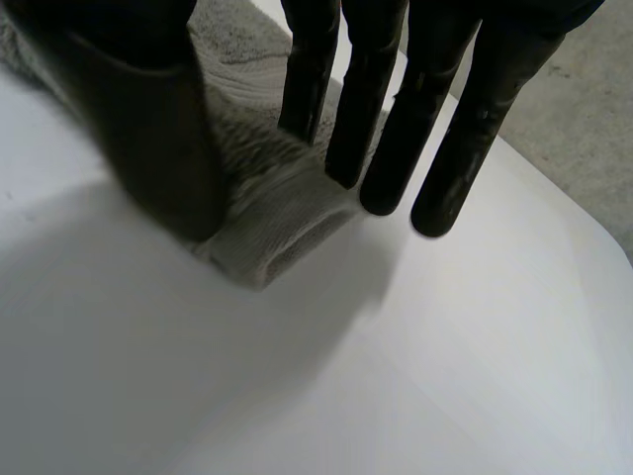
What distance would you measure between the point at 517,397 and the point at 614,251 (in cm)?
41.6

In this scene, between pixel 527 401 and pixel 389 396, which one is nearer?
pixel 389 396

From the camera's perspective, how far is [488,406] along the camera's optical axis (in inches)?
6.74

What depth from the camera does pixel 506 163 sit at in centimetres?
47.7

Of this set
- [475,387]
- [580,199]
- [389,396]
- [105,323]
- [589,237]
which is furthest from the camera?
[580,199]

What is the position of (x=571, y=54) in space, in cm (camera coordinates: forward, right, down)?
(50.7, 33.9, -23.6)

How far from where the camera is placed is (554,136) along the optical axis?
0.551 meters

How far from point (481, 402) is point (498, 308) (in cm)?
6.7

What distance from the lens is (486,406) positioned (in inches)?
6.71

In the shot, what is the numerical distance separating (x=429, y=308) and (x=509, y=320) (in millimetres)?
65

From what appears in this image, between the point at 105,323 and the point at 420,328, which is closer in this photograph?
the point at 105,323

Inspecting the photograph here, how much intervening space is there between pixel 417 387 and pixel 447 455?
2.6 centimetres

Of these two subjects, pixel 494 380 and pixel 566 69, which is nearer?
pixel 494 380

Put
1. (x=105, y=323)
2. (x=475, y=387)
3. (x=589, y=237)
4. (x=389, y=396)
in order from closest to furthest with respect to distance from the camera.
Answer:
(x=105, y=323), (x=389, y=396), (x=475, y=387), (x=589, y=237)

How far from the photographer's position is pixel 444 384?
16.5 cm

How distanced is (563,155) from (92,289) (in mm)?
626

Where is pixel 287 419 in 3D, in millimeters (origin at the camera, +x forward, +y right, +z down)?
(123, -8, 58)

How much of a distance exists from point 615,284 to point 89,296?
459 millimetres

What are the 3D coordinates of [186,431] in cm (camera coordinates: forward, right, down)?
(10.7, -3.5, 5.5)

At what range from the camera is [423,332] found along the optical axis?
177 mm

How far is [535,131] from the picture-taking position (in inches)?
21.98

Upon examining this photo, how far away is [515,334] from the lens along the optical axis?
214mm

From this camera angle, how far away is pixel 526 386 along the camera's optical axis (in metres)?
0.193
